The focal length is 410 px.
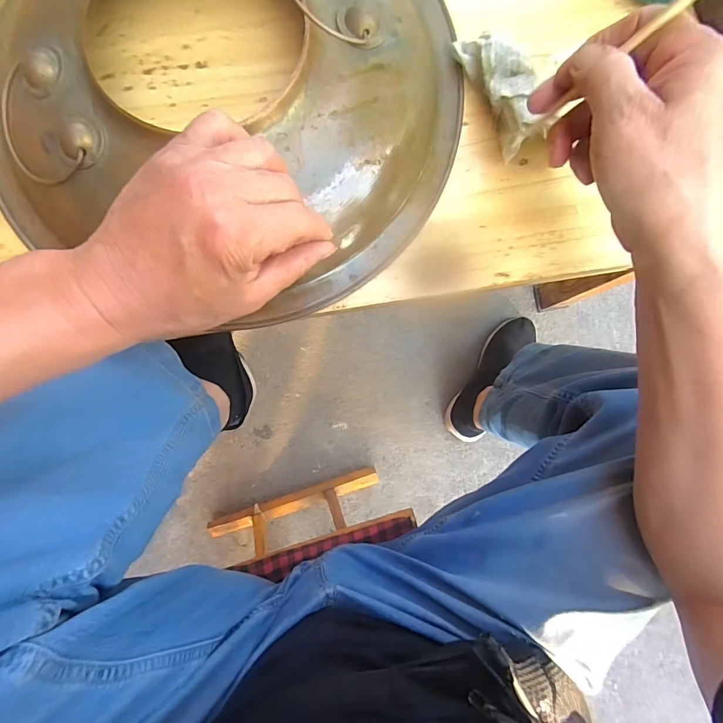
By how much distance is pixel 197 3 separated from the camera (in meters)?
0.33

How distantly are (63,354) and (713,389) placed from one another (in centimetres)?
33.4

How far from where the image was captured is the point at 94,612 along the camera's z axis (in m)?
0.21

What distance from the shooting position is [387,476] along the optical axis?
0.77m

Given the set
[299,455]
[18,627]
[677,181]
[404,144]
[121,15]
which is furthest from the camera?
[299,455]

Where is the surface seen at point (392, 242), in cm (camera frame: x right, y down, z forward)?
(2.3, -9.0, 31.1)

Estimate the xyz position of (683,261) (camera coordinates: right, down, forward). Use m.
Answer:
(0.165, -0.051, 0.211)

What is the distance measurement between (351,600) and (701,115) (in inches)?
15.07

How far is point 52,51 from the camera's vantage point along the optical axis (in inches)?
10.91

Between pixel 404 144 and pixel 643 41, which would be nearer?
pixel 643 41

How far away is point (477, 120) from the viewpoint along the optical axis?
12.74 inches

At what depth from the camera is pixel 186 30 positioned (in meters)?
0.33

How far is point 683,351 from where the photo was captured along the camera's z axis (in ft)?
0.76

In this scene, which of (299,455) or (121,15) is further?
(299,455)

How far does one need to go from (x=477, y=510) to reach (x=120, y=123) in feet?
1.36

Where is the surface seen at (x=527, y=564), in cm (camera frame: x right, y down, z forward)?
(13.6, 16.6, 33.7)

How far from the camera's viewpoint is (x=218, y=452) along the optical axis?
767 mm

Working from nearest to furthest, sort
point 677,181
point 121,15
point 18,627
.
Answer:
point 18,627 < point 677,181 < point 121,15

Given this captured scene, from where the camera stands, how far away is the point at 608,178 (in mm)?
214

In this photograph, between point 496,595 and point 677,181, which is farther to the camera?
point 496,595

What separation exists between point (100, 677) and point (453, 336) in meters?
0.70

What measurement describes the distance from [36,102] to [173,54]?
0.358 ft

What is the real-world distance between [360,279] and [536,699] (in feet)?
1.06
